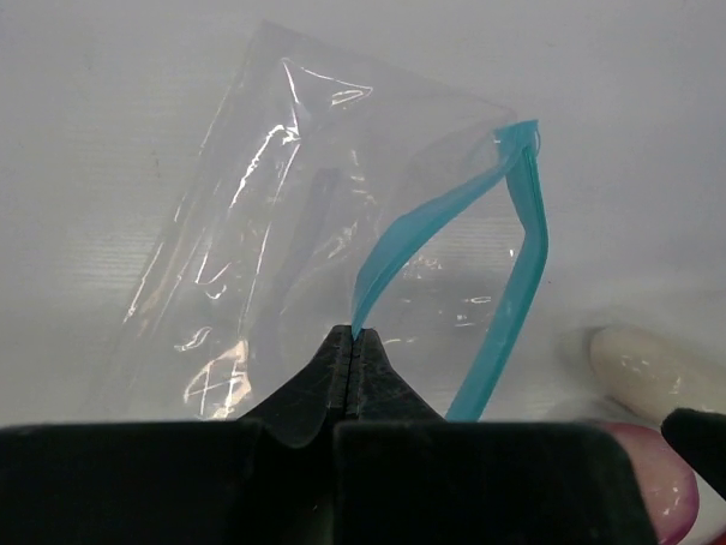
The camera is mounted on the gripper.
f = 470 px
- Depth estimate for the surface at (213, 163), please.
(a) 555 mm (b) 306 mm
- b
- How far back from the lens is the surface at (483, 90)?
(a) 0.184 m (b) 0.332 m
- b
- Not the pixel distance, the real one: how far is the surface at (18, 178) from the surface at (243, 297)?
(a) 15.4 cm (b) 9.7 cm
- a
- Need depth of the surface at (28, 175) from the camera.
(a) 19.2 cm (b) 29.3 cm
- b
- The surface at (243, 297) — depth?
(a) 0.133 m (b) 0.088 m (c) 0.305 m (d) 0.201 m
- c
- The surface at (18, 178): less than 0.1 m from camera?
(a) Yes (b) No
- b
